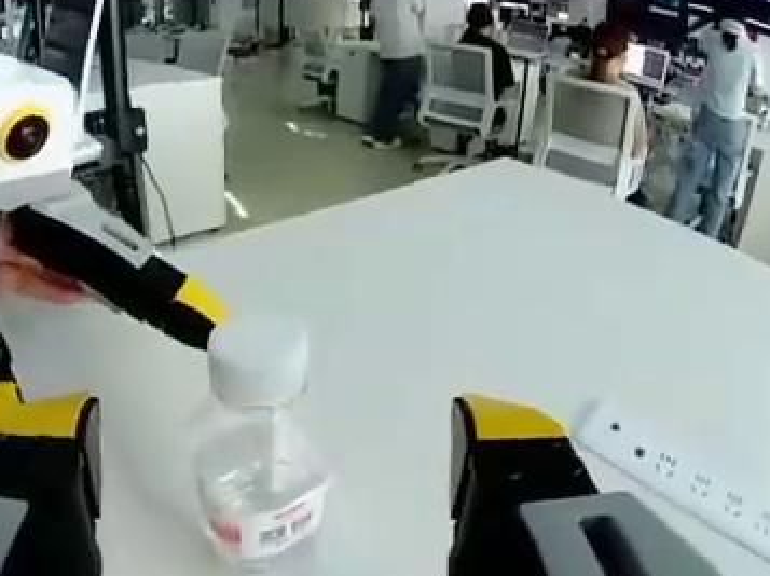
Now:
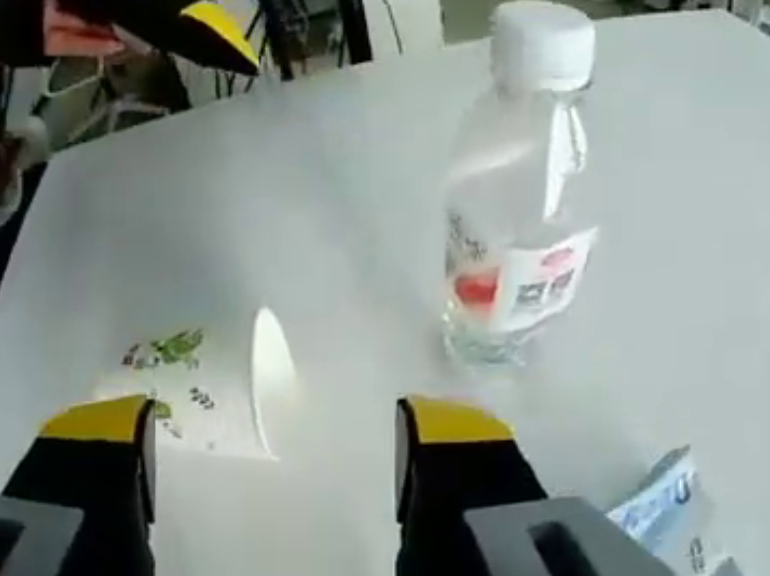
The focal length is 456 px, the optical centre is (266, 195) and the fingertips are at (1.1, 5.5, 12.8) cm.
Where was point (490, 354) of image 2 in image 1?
[251, 568]
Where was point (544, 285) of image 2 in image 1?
[284, 527]
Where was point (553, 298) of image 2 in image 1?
[297, 530]
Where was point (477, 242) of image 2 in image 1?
[217, 506]
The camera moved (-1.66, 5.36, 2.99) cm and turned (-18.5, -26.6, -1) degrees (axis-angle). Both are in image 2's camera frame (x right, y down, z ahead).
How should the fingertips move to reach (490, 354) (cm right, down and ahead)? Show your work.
Same point in image 1: (251, 568)
Lens distortion: too large to triangulate
Estimated depth ≈ 18.1 cm
Right of the camera ≈ 10.2 cm
Down from the camera ≈ 7.3 cm
From the fingertips = (right, down, depth) − fingertips = (10.2, 7.3, 18.1) − (1.1, 5.5, 12.8) = (9.1, 1.8, 5.3) cm
Between the fingers? no
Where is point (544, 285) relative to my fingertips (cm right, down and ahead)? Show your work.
Same point in image 1: (284, 527)
Lens distortion: too large to triangulate
Estimated depth ≈ 13.5 cm
Right of the camera ≈ 9.7 cm
Down from the camera ≈ 3.1 cm
From the fingertips = (right, down, depth) − fingertips = (9.7, 3.1, 13.5) − (1.1, 5.5, 12.8) = (8.6, -2.4, 0.7) cm
Between the fingers? no
